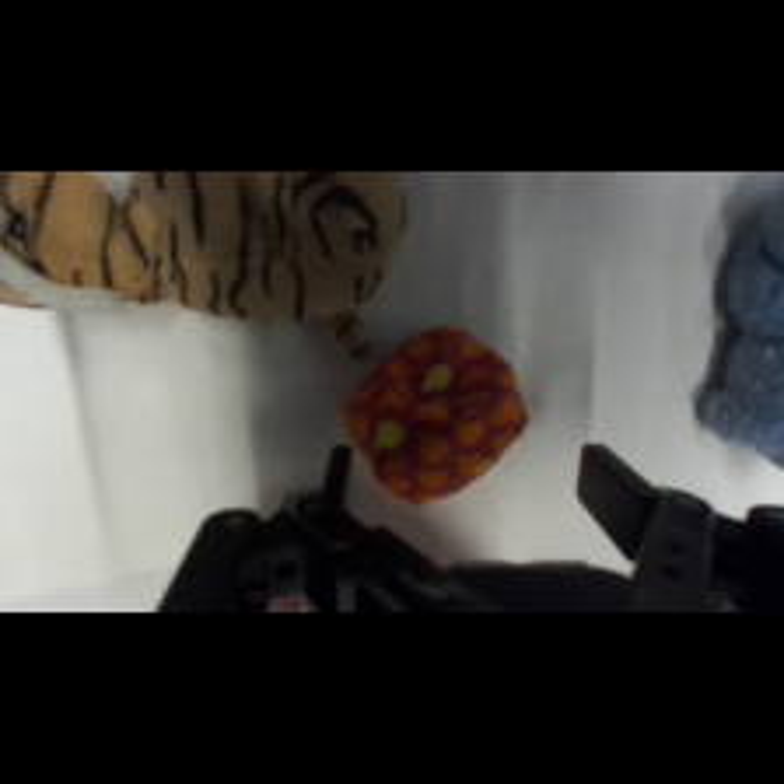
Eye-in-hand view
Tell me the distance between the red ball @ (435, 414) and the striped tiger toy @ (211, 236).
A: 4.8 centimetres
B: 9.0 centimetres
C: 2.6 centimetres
B: 9.0 centimetres
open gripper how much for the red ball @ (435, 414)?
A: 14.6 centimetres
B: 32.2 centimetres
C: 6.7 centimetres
C: 6.7 centimetres
